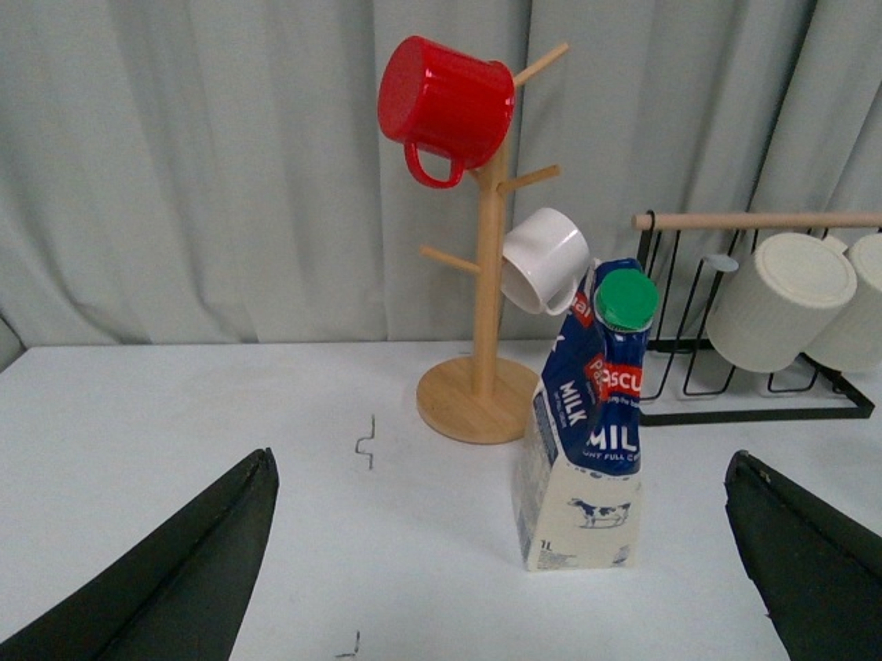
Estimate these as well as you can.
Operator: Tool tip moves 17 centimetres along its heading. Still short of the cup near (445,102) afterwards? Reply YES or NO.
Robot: YES
